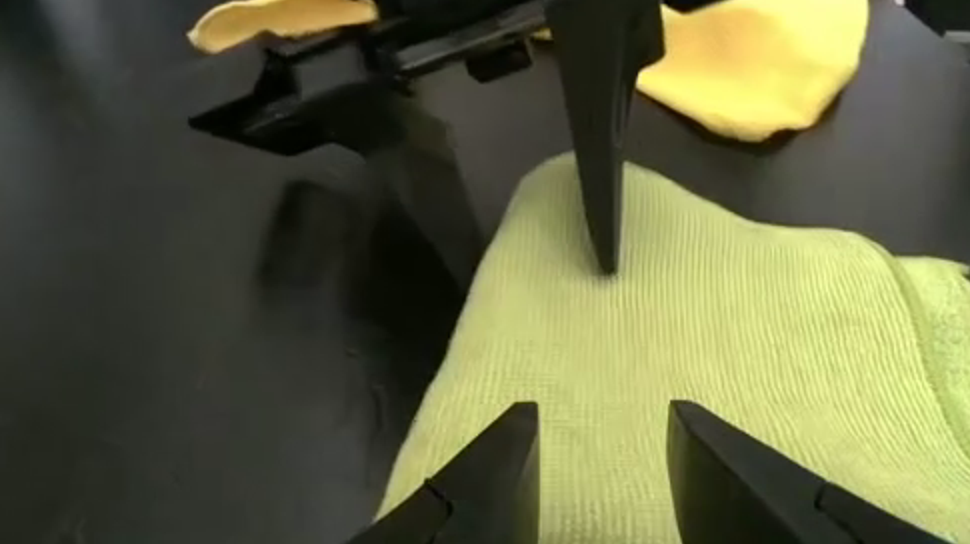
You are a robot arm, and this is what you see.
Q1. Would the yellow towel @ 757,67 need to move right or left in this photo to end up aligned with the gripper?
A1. left

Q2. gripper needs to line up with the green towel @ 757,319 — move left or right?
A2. right

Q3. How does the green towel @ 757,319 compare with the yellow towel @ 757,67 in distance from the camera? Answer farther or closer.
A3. closer

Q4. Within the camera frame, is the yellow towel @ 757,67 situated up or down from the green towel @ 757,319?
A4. up

